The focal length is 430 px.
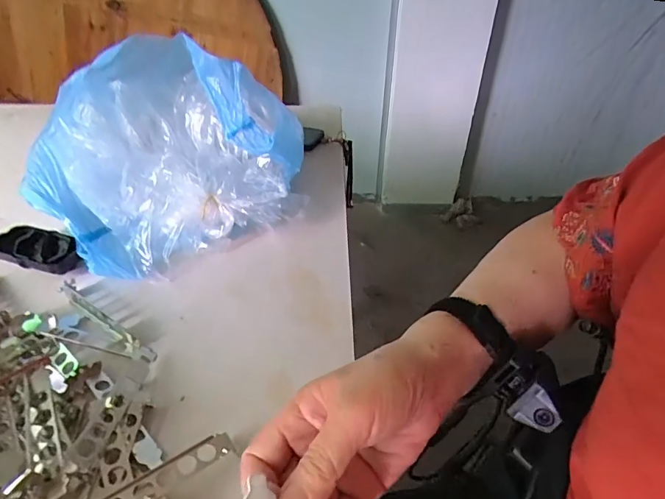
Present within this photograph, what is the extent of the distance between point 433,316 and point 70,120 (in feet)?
1.606

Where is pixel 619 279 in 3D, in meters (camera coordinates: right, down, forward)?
(0.192, 0.020, 0.286)

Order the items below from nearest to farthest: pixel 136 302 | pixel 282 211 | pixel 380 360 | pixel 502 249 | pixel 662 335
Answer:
pixel 662 335, pixel 380 360, pixel 502 249, pixel 136 302, pixel 282 211

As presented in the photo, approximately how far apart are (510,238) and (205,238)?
0.349m

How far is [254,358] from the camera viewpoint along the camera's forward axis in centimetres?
42.0

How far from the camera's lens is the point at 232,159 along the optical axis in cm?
55.5

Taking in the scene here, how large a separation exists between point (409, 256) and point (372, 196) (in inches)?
15.60

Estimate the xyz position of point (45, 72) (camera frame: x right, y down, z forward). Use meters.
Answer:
(-0.910, -0.560, 1.350)

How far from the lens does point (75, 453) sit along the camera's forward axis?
30.5cm

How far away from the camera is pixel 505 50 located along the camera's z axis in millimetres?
1405

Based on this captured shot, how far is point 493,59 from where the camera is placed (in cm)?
141.3

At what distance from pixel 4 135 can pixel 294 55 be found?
107.5 cm

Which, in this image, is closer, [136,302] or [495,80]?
[136,302]

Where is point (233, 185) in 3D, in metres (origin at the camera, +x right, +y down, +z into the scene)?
(-0.123, -0.079, 0.531)

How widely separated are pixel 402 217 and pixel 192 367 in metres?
1.349

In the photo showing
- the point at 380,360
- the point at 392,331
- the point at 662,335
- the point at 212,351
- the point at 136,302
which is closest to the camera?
the point at 662,335

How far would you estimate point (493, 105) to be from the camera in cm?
145.8

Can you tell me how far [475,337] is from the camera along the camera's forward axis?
0.304 meters

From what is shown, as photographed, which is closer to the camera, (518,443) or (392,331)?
(518,443)

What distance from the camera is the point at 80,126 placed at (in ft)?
1.718

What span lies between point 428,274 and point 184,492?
1.399m

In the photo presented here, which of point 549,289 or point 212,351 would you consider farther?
point 212,351

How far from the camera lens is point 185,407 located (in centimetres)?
37.1
